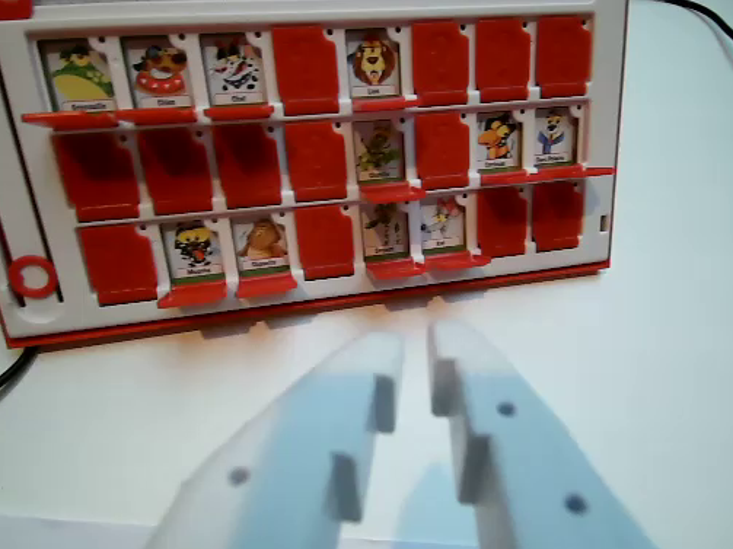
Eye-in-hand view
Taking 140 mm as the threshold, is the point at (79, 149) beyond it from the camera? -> Yes
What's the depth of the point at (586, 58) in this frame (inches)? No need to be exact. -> The camera is 10 in from the point at (586, 58).
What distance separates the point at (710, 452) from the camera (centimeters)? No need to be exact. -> I'd say 24 cm.
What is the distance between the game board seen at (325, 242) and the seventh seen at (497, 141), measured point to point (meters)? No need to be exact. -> Around 0.10 m.
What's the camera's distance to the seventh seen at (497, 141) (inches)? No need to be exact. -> Estimated at 10 in.
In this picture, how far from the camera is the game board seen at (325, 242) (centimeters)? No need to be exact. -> Roughly 25 cm.
